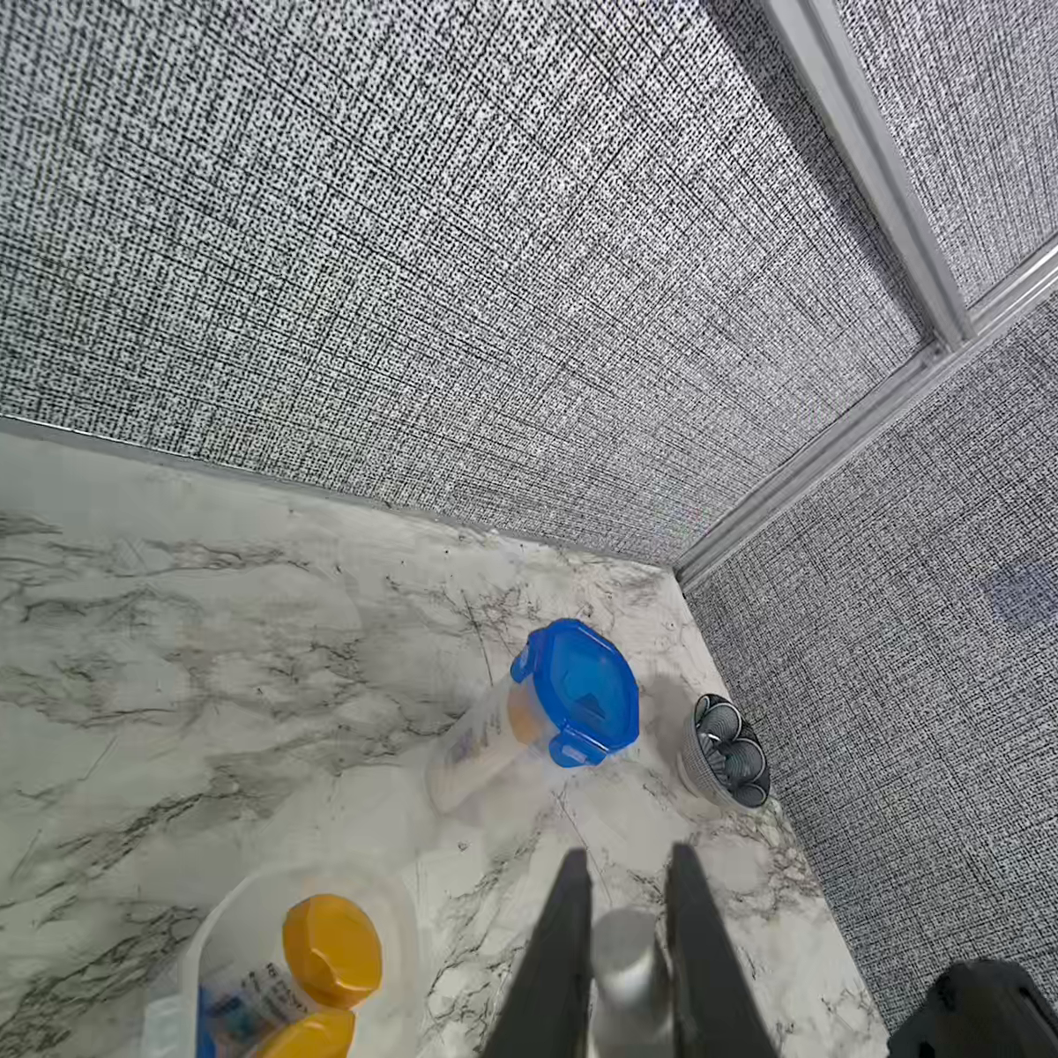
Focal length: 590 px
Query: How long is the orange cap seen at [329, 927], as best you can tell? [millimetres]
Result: 39 mm.
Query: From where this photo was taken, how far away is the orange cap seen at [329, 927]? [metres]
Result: 0.218 m.
